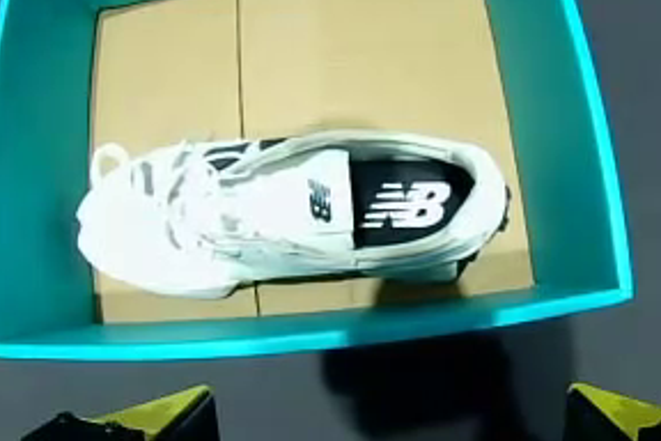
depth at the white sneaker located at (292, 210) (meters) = 0.258
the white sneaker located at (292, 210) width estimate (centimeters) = 8.0
